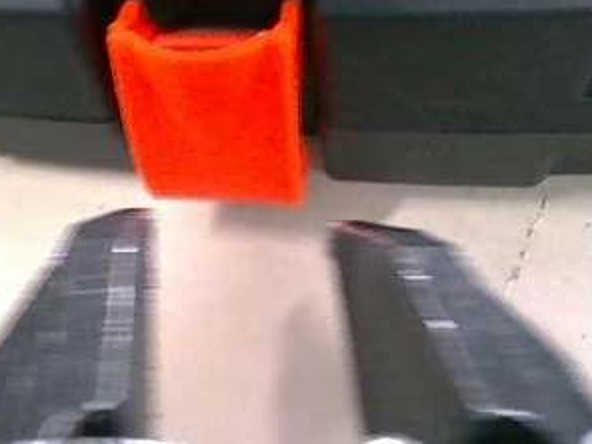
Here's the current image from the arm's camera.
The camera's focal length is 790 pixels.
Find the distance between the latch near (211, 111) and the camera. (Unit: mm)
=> 114
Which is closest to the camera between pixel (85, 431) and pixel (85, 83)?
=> pixel (85, 431)
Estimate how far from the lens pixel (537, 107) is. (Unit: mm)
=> 119
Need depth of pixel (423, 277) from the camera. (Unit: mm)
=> 84
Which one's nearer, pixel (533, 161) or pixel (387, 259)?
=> pixel (387, 259)
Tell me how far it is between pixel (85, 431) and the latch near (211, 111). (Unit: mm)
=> 61
